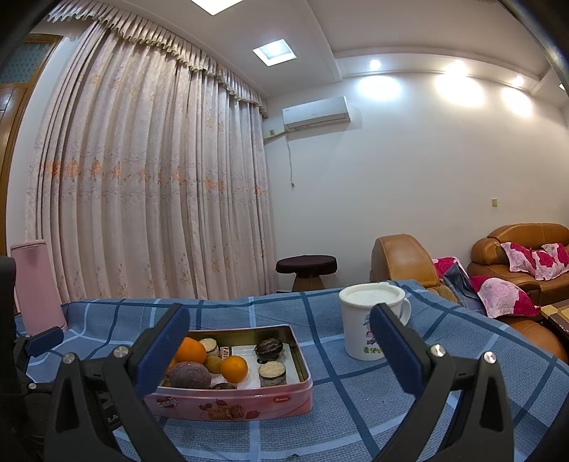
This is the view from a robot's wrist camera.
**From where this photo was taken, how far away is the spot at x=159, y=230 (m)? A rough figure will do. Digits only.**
1.29

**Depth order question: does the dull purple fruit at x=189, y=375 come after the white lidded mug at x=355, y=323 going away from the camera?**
No

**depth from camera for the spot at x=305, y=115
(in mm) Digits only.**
2280

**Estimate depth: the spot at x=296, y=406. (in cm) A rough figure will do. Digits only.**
18

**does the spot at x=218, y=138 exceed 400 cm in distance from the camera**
No

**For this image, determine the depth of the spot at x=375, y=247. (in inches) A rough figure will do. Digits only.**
64

